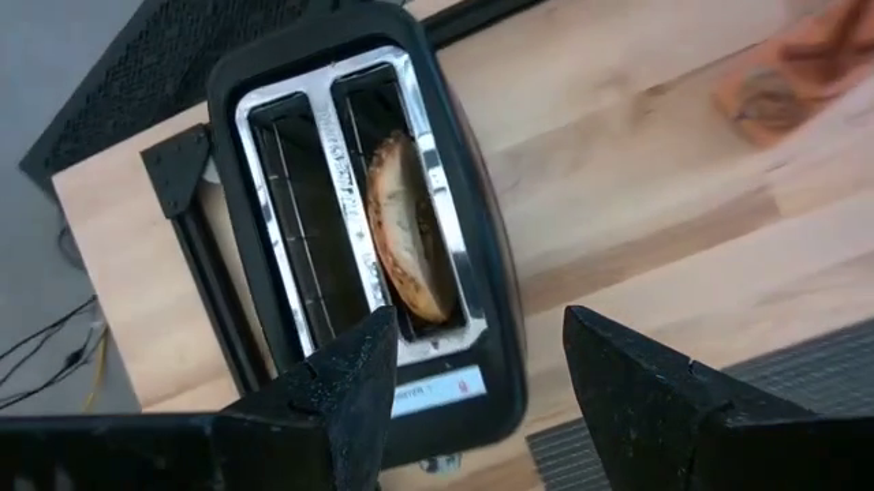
<question>How far must I translate sideways so my jaws align with the tan bagel? Answer in cm. Leave out the unit. Count right as positive.</question>
<answer>-2.5</answer>
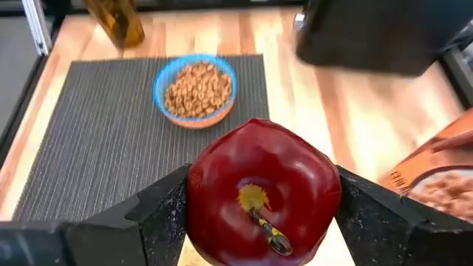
<question>How far must I translate sideways so my jaws align with the cereal box seen at 437,174? Answer in cm. Leave out the unit. Use signs: + is right.</question>
<answer>+21.1</answer>
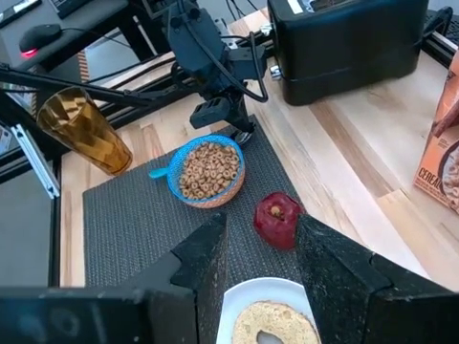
<question>How far must I translate sideways so my jaws align with the tan bagel seen at 274,324? Answer in cm. Leave out the unit. Count right as positive.</question>
<answer>+4.0</answer>
